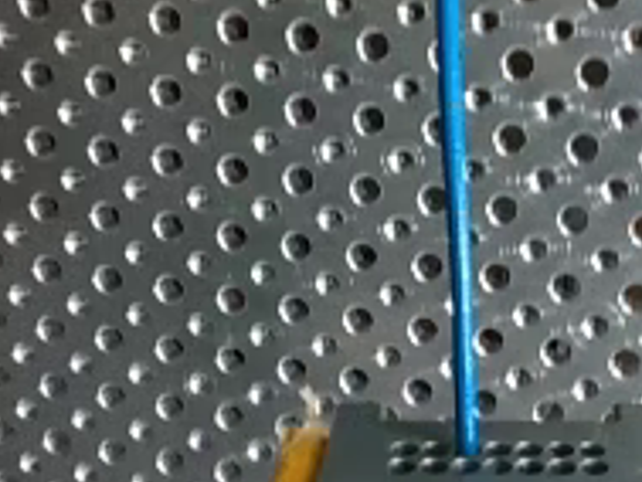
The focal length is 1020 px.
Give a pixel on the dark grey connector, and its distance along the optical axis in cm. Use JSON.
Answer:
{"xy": [497, 473], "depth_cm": 11.5}

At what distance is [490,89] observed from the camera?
0.275 m

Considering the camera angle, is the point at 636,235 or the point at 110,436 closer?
the point at 636,235

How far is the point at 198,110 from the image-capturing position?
30.6 centimetres

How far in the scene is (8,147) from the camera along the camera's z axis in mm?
330

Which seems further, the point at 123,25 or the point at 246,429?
the point at 246,429

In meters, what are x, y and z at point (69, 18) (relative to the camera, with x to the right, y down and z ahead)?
(-0.070, -0.062, 0.312)

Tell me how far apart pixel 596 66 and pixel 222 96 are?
106mm

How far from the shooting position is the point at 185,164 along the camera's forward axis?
31.2 centimetres

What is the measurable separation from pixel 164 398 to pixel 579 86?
166mm

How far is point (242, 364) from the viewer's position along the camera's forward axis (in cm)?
32.4

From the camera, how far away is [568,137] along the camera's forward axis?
271 mm

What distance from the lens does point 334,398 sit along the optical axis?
31.6cm

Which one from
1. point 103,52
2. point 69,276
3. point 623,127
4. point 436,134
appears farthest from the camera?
point 69,276

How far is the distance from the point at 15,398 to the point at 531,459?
0.271 metres

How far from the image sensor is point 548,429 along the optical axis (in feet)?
0.396

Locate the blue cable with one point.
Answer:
[453, 171]

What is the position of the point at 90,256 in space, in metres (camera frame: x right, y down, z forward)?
(-0.070, 0.005, 0.331)

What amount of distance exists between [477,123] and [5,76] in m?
0.141
